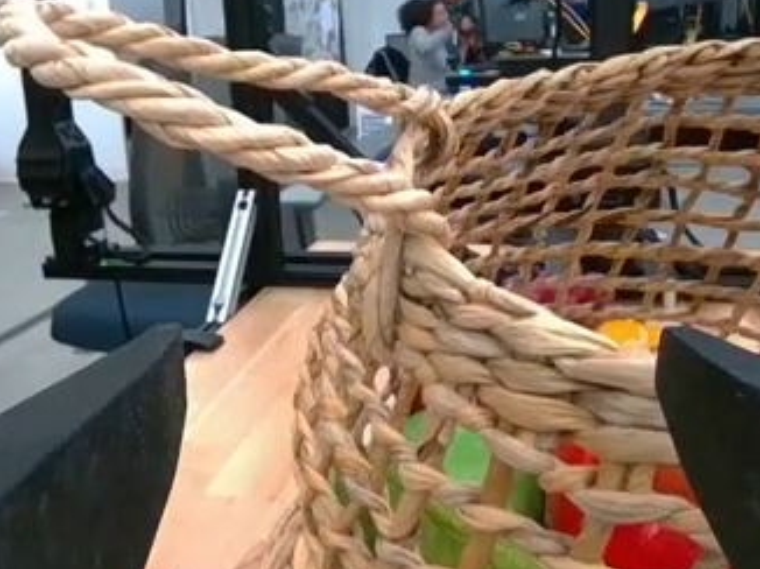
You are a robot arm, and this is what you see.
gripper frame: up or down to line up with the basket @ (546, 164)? down
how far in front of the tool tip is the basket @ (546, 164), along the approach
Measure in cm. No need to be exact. 26 cm
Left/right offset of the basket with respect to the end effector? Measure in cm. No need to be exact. right by 8 cm
